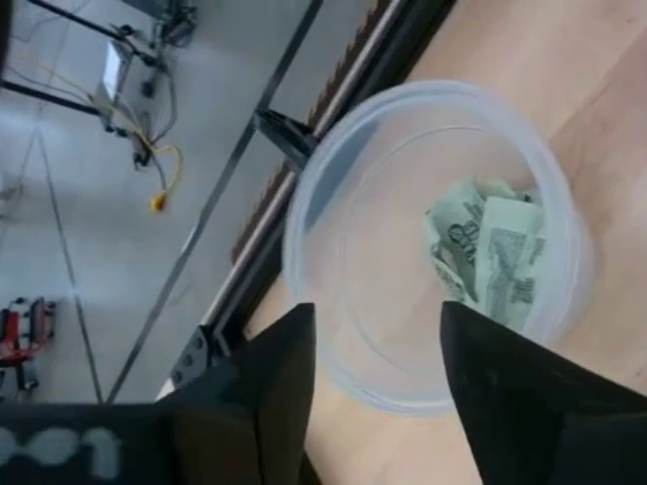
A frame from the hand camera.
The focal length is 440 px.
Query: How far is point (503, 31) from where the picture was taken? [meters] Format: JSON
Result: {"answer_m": 0.214}
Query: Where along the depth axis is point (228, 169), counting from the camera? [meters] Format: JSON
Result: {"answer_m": 1.877}
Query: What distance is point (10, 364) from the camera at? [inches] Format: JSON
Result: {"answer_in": 124.6}
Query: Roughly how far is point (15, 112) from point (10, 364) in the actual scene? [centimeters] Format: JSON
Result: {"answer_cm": 242.7}
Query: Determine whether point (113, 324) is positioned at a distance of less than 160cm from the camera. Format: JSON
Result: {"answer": false}
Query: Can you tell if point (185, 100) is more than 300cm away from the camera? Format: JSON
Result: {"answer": false}
